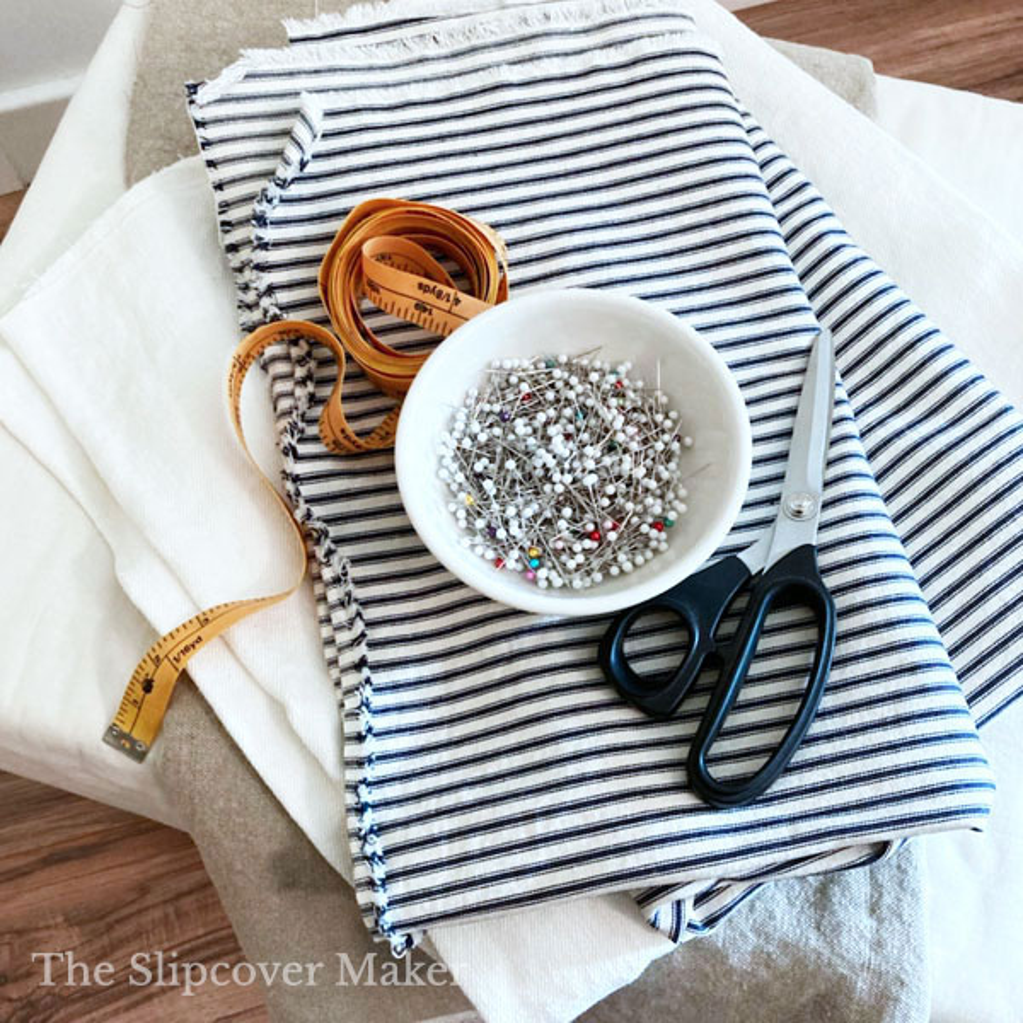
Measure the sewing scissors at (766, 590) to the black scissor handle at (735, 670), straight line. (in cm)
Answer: around 3.9 cm
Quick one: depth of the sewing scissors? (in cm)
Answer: around 64.2 cm
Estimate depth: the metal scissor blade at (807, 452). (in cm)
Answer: around 66.7 cm
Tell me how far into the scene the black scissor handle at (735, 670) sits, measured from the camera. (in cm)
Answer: around 63.1 cm
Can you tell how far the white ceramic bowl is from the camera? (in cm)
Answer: around 68.4 cm
